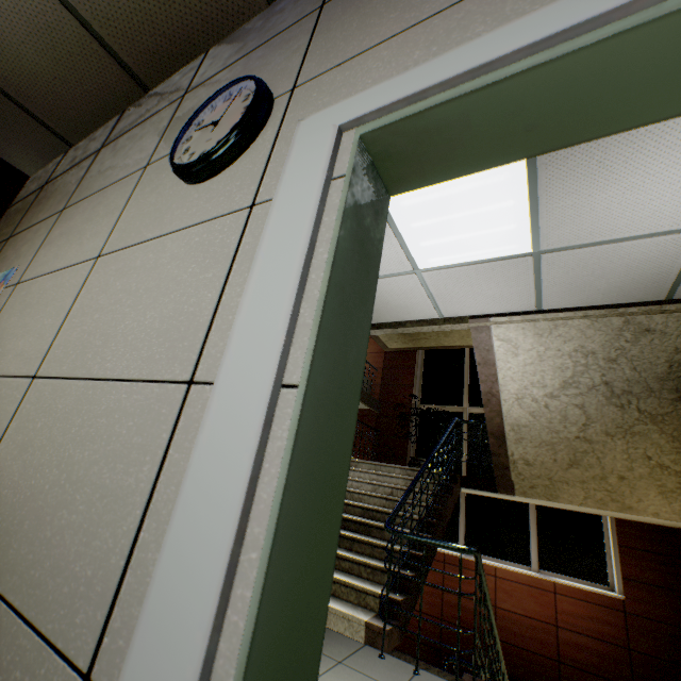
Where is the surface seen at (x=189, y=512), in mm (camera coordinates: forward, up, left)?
(550, -277, 243)

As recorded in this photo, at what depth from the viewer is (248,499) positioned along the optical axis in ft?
1.70

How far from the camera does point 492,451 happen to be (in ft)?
16.1

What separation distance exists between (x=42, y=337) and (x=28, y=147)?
8.14ft

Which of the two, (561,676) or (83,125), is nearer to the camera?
(83,125)

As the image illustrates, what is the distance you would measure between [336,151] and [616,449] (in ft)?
16.3

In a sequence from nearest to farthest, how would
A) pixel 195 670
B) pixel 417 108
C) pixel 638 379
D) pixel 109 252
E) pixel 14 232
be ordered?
pixel 195 670 < pixel 417 108 < pixel 109 252 < pixel 14 232 < pixel 638 379

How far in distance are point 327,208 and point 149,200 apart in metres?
0.93

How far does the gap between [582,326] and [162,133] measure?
3869 millimetres

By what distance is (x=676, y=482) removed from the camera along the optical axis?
13.1 feet

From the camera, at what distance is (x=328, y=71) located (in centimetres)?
102

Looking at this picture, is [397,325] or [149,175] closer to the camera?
[149,175]

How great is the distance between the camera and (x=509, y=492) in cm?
521

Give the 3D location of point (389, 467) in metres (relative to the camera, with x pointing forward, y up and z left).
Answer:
(6.26, -2.34, -0.91)

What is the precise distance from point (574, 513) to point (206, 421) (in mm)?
8461

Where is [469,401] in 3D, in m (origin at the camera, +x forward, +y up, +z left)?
(8.55, -1.54, -3.25)

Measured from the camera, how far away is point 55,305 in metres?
1.32

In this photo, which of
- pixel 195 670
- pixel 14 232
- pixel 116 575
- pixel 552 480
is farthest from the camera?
pixel 552 480

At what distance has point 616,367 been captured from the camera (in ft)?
11.6

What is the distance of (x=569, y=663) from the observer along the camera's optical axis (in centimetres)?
582

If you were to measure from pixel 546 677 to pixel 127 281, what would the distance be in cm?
878

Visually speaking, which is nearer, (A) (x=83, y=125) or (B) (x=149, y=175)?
(B) (x=149, y=175)

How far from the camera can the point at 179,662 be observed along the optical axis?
1.49 ft
